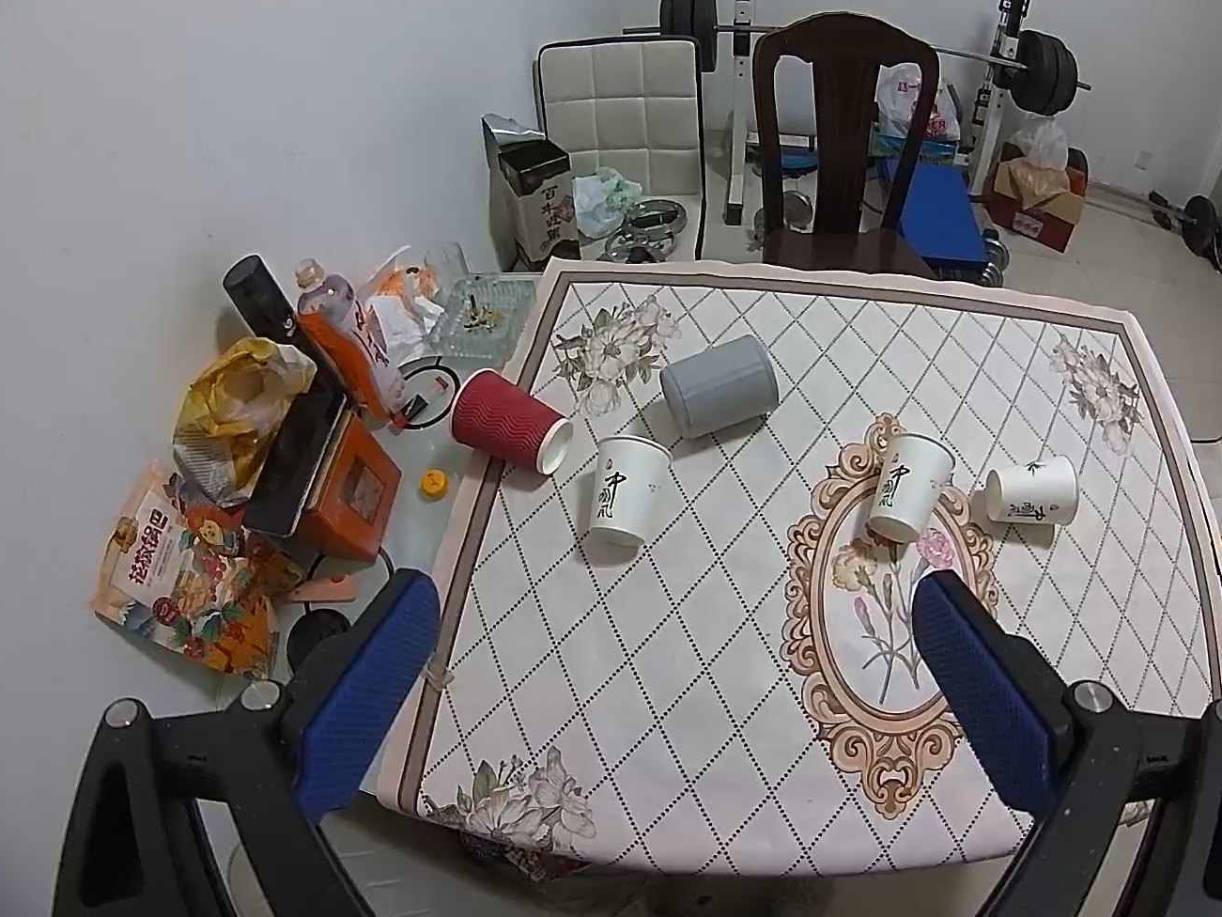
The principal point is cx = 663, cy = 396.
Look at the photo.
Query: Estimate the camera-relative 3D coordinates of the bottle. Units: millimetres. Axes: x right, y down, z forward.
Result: (-357, -96, 524)
